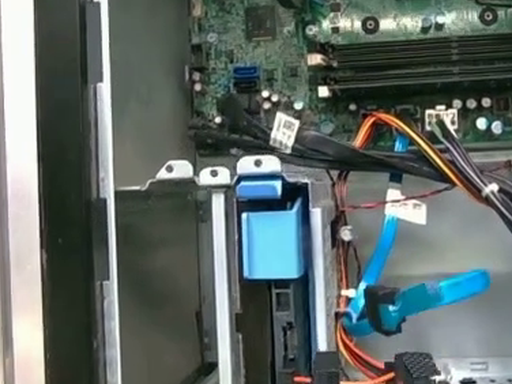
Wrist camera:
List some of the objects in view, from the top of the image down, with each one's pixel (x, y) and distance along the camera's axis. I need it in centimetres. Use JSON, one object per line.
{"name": "metal drive bracket", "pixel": [249, 165], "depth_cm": 21.1}
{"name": "metal drive bracket", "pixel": [174, 170], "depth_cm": 21.4}
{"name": "blue plastic latch", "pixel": [249, 188], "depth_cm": 20.7}
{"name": "blue plastic latch", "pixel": [271, 240], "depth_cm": 21.0}
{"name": "blue plastic latch", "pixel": [428, 296], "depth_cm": 24.0}

